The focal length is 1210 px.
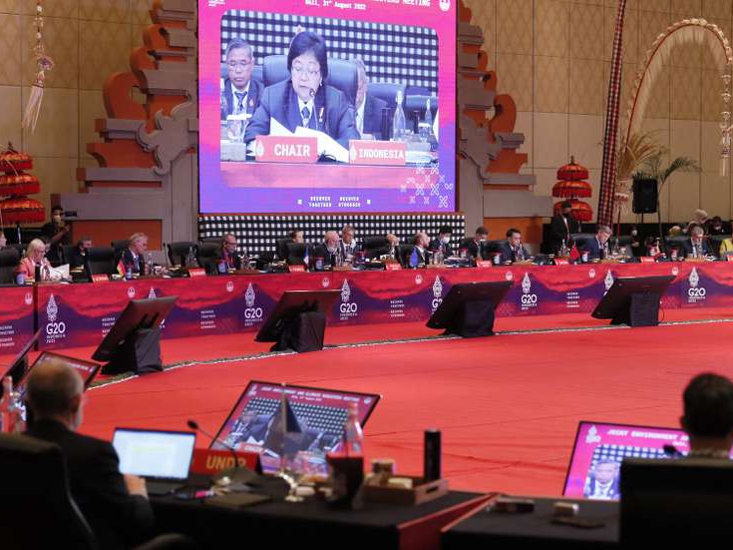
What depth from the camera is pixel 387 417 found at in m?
7.64

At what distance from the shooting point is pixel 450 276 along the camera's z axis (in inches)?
538

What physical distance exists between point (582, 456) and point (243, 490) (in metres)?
1.14

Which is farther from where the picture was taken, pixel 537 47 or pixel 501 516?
pixel 537 47

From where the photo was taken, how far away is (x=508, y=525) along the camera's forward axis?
129 inches

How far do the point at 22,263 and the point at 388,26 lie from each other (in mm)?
7681

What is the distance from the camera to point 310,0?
647 inches

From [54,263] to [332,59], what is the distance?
5.32m

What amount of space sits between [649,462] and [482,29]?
57.9 feet

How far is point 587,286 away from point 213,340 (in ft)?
16.8

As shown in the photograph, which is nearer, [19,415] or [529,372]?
[19,415]

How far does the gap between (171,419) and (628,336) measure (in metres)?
6.37

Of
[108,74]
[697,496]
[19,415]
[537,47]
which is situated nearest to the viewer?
[697,496]

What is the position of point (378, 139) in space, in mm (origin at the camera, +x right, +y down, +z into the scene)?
(169, -1908, 16968)

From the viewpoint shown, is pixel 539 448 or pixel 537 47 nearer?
pixel 539 448

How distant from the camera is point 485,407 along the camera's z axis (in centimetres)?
809

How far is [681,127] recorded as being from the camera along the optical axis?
73.0 feet

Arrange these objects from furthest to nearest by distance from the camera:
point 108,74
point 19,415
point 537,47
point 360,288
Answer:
point 537,47
point 108,74
point 360,288
point 19,415

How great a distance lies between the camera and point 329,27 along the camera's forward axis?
16.6m

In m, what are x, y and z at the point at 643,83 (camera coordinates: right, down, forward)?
(4.45, -3.07, 19.30)

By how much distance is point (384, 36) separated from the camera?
17154 millimetres

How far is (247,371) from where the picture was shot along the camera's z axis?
9.90m

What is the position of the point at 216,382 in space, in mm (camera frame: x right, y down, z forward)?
(-1142, 823, 9226)
